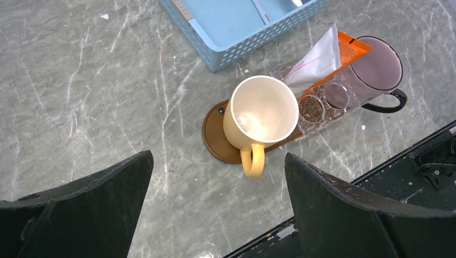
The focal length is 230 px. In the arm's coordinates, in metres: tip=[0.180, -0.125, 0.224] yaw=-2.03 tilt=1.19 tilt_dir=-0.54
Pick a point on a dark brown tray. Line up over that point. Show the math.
Dark brown tray: at (215, 131)
Going straight down, the gripper lands at: (194, 182)
Offset right in the image ~ 0.026 m
Offset up in the image ~ 0.073 m
Image right, in the arm's axes = (cos(yaw), sin(yaw)) = (cos(-2.03), sin(-2.03)) = (-0.443, -0.896)
Image up, in the arm's axes = (-sin(yaw), cos(yaw)) = (0.896, -0.443)
Move = offset right * image right + offset up * image up = 0.026 * (-0.443, -0.896) + 0.073 * (0.896, -0.443) = (0.054, -0.056) m
Goal = tip + move = (0.180, -0.125) + (0.054, -0.056) = (0.234, -0.181) m
Length of the move = sqrt(0.054**2 + (-0.056)**2) = 0.078 m
Lined up to begin with (within 0.02 m)? 0.078 >= 0.02, so no
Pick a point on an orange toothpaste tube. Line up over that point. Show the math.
Orange toothpaste tube: at (352, 51)
Going straight down, the gripper lands at: (194, 182)
Offset right in the image ~ 0.157 m
Offset up in the image ~ 0.134 m
Image right, in the arm's axes = (cos(yaw), sin(yaw)) = (cos(-2.03), sin(-2.03)) = (-0.443, -0.896)
Image up, in the arm's axes = (-sin(yaw), cos(yaw)) = (0.896, -0.443)
Move = offset right * image right + offset up * image up = 0.157 * (-0.443, -0.896) + 0.134 * (0.896, -0.443) = (0.051, -0.200) m
Goal = tip + move = (0.180, -0.125) + (0.051, -0.200) = (0.231, -0.325) m
Length of the move = sqrt(0.051**2 + (-0.200)**2) = 0.206 m
Lined up to begin with (within 0.02 m)? 0.206 >= 0.02, so no
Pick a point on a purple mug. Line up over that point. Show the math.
Purple mug: at (376, 67)
Going straight down, the gripper lands at: (194, 182)
Offset right in the image ~ 0.274 m
Offset up in the image ~ 0.180 m
Image right, in the arm's axes = (cos(yaw), sin(yaw)) = (cos(-2.03), sin(-2.03)) = (-0.443, -0.896)
Image up, in the arm's axes = (-sin(yaw), cos(yaw)) = (0.896, -0.443)
Move = offset right * image right + offset up * image up = 0.274 * (-0.443, -0.896) + 0.180 * (0.896, -0.443) = (0.040, -0.325) m
Goal = tip + move = (0.180, -0.125) + (0.040, -0.325) = (0.220, -0.450) m
Length of the move = sqrt(0.040**2 + (-0.325)**2) = 0.327 m
Lined up to begin with (within 0.02 m)? 0.327 >= 0.02, so no
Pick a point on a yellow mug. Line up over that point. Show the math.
Yellow mug: at (263, 109)
Going straight down, the gripper lands at: (194, 182)
Offset right in the image ~ 0.088 m
Offset up in the image ~ 0.098 m
Image right, in the arm's axes = (cos(yaw), sin(yaw)) = (cos(-2.03), sin(-2.03)) = (-0.443, -0.896)
Image up, in the arm's axes = (-sin(yaw), cos(yaw)) = (0.896, -0.443)
Move = offset right * image right + offset up * image up = 0.088 * (-0.443, -0.896) + 0.098 * (0.896, -0.443) = (0.049, -0.122) m
Goal = tip + move = (0.180, -0.125) + (0.049, -0.122) = (0.229, -0.247) m
Length of the move = sqrt(0.049**2 + (-0.122)**2) = 0.131 m
Lined up to begin with (within 0.02 m)? 0.131 >= 0.02, so no
